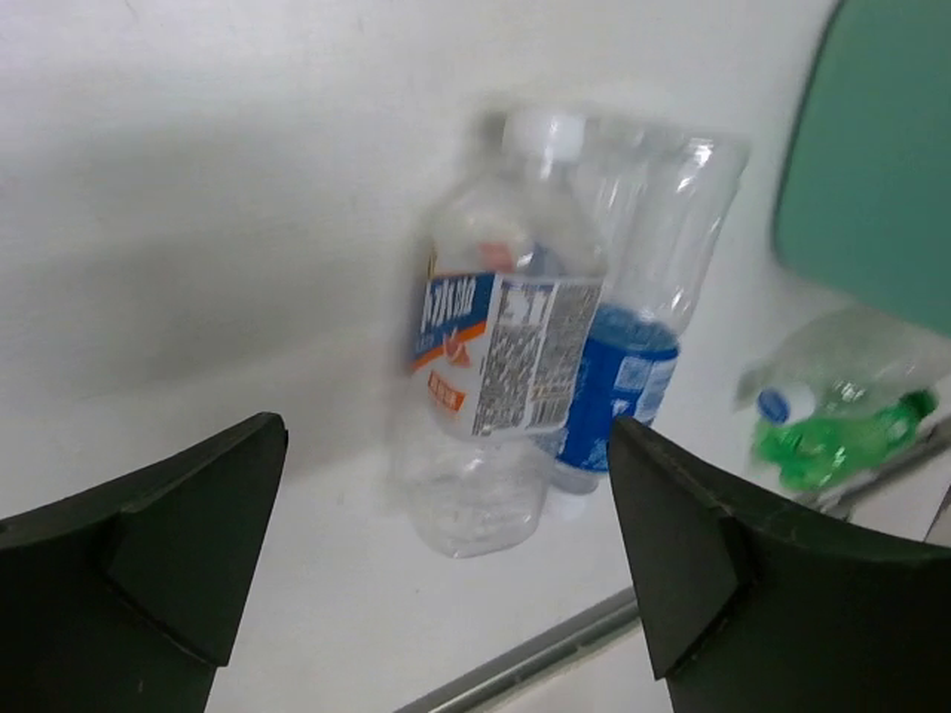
If the camera had to face away from the blue label at pixel (632, 379), which way would it rotate, right or left?
[A] right
[B] left
B

If the gripper was sweeping rightward in the camera view to line up with the blue label at pixel (632, 379) and stopped now, which describes its error, overshot or stopped short?
[A] overshot
[B] stopped short
B

